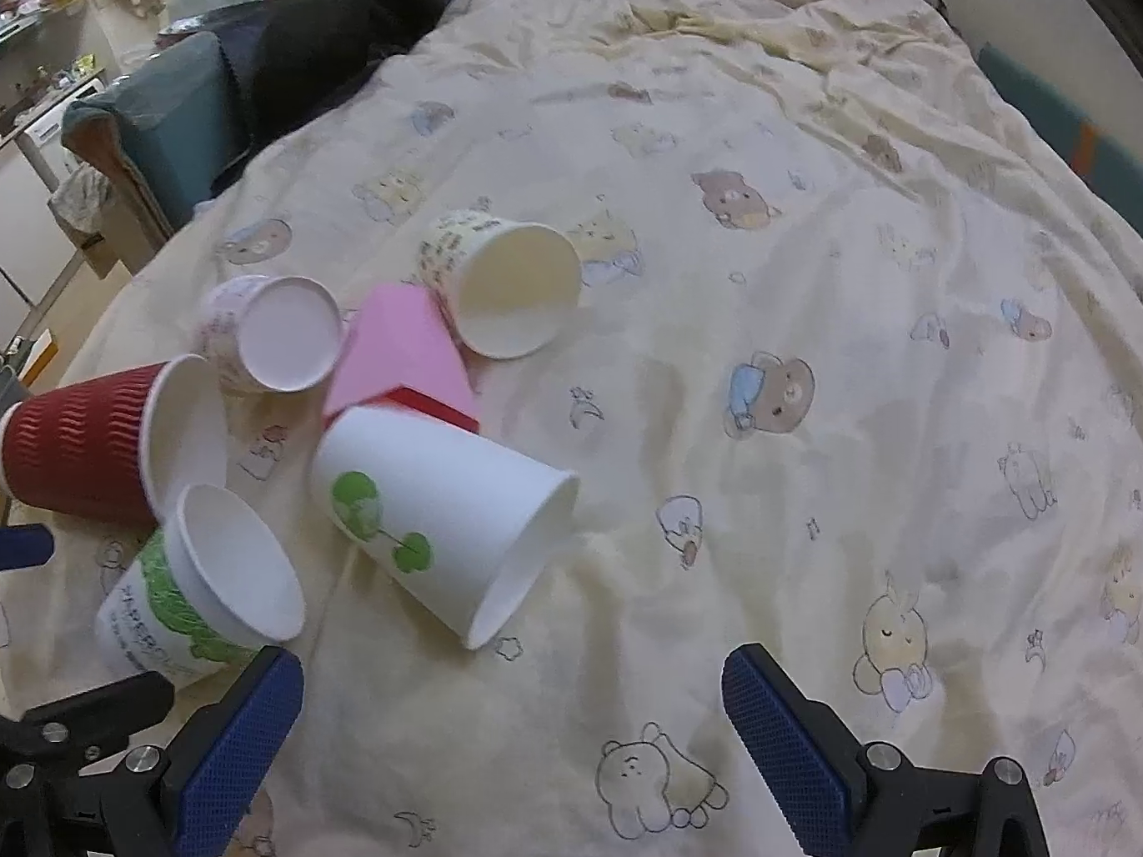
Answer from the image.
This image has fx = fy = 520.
Prompt: width of the white paper cup located at (465, 519) more than 7.1 cm? Return JSON.
Response: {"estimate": false}

Prompt: To reach the white paper cup located at (465, 519), which way would the large red ribbed cup located at (108, 448) need to slide across the image, right or left? Return JSON.
Response: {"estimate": "right"}

